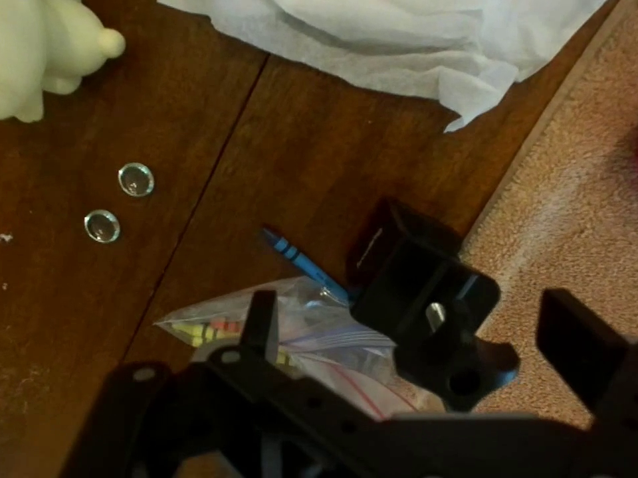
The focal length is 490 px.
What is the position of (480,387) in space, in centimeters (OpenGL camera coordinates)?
(5.5, -5.1, -16.7)

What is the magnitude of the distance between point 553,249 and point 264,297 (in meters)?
0.196

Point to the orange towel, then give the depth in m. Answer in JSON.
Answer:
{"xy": [595, 239], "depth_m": 0.272}

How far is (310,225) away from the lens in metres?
0.275

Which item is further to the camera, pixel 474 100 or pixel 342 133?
pixel 342 133

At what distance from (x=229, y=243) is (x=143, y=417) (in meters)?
0.189

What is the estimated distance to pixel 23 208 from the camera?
0.272 metres

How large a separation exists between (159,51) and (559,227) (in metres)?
0.232

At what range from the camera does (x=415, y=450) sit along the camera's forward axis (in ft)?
0.258

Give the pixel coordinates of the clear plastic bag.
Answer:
(349,340)

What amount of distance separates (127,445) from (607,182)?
0.870 ft

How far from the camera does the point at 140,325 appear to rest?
0.300m

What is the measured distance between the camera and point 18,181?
26.7 cm

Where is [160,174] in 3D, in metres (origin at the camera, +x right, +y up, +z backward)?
(-0.086, 0.035, -0.266)

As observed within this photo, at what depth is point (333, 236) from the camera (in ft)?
0.910

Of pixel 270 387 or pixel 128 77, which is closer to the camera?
pixel 270 387

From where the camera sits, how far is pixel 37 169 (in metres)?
0.265

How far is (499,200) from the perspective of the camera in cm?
26.3

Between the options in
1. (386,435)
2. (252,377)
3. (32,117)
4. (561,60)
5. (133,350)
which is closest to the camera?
(386,435)
